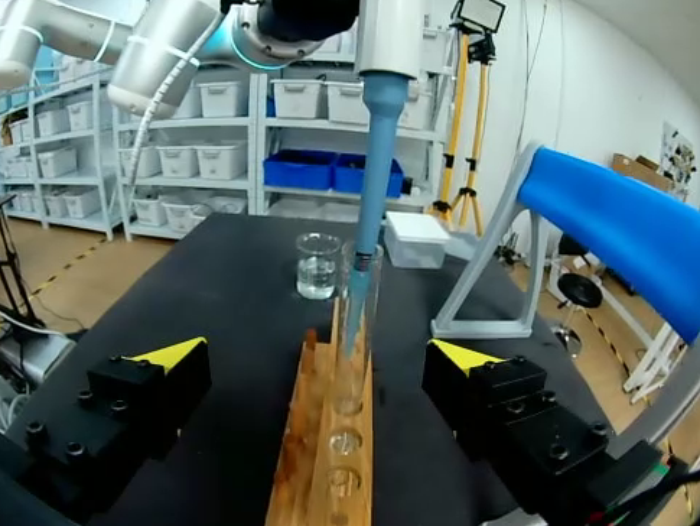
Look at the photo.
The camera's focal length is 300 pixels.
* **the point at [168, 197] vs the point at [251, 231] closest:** The point at [251, 231]
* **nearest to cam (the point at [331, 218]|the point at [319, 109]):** The point at [319, 109]
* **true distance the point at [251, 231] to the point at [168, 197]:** 1.90 meters
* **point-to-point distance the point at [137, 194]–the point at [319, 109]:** 1.79 meters
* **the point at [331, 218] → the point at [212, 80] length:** 1.44 meters
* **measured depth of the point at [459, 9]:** 1.10 meters
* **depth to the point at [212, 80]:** 1.87 meters
